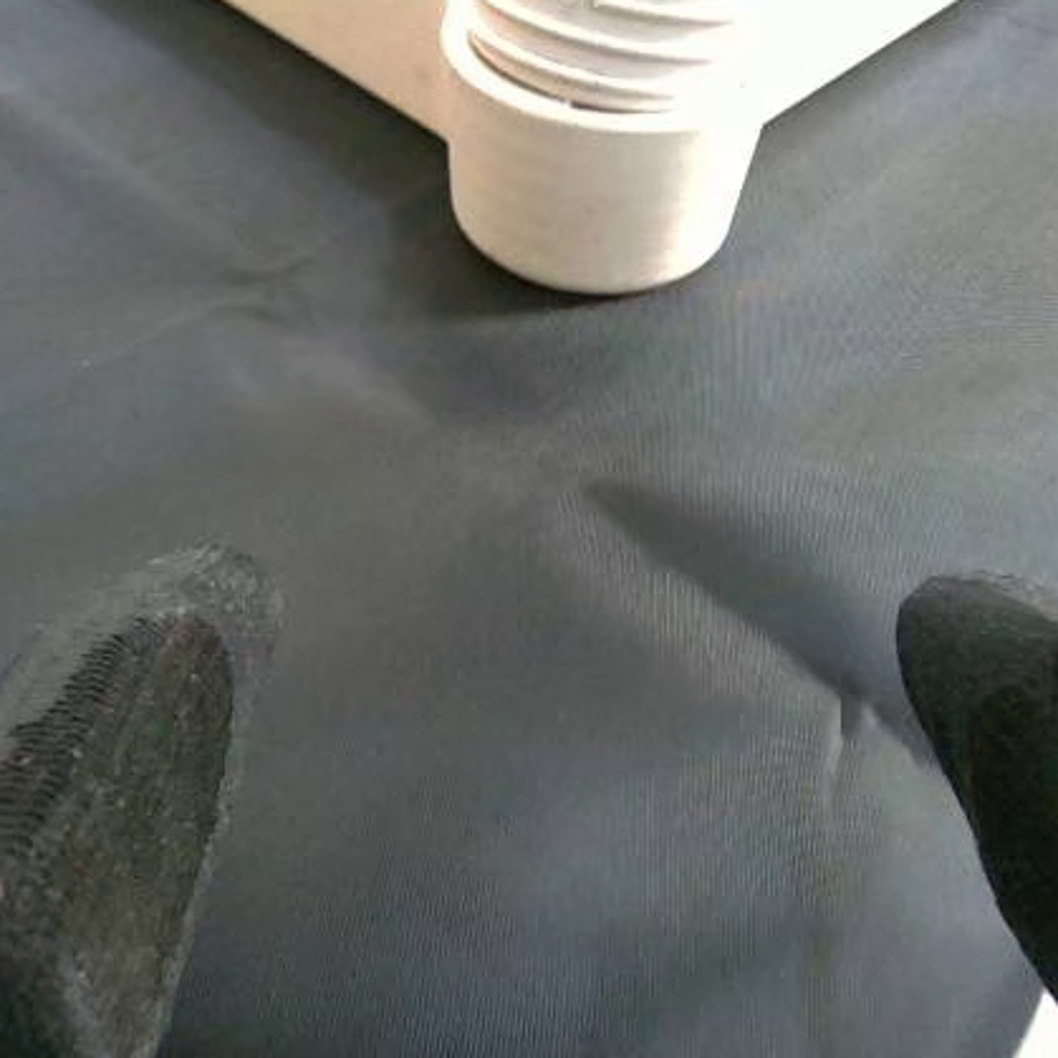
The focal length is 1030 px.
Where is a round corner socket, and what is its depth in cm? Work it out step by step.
Position in the image: (587, 200)
Endpoints: (446, 134), (734, 211)
Span in pixels = √((734 − 446)² + (211 − 134)²) = 298 px
Actual span ≈ 5.5 cm
Depth = focal length × actual span / span in pixels = 1030 × 5.5 / 298 = 19.0 cm
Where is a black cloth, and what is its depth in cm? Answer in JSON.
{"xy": [94, 289], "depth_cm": 19.2}
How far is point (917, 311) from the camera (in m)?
0.195
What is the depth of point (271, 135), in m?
0.224
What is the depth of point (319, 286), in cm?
19.4
